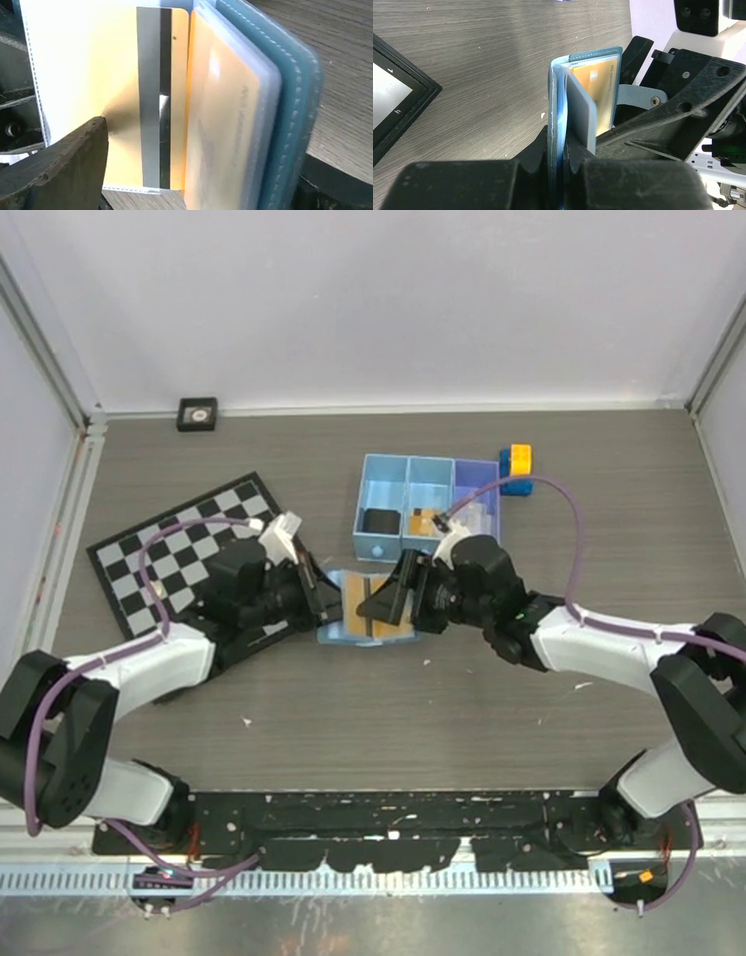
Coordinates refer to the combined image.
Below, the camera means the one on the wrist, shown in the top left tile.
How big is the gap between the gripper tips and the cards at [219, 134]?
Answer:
roughly 5.0 cm
